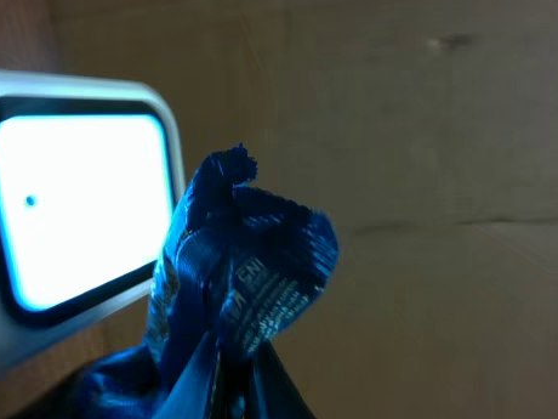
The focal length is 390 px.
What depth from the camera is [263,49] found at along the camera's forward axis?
0.222 meters

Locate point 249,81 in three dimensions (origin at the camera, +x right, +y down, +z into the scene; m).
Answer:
(-0.018, -0.073, 0.226)

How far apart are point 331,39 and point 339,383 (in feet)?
0.677

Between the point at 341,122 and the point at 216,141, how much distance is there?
73mm

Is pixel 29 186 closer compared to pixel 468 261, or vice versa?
pixel 29 186

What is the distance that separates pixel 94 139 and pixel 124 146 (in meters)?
0.014

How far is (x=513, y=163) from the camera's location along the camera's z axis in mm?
220

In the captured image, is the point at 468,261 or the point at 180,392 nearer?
the point at 180,392

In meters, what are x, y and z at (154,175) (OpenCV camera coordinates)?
(-0.052, -0.014, 0.158)

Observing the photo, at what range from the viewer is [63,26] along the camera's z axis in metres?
0.225

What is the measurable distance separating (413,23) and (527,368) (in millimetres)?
203

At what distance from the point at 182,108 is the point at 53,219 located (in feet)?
0.428

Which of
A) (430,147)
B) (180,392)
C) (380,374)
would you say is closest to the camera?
(180,392)

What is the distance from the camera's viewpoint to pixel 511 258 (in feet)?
0.753

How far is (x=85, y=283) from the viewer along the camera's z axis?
0.423 ft

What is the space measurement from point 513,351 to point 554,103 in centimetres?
13.7

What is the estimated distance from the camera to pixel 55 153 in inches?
4.69

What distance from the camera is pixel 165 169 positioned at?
0.164 meters

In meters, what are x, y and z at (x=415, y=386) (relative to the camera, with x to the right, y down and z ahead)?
(0.082, 0.108, 0.250)

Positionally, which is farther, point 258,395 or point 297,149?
point 297,149

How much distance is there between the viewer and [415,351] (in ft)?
0.806

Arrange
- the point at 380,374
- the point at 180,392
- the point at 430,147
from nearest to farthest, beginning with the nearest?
the point at 180,392, the point at 430,147, the point at 380,374

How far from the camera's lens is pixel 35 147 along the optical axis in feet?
0.370
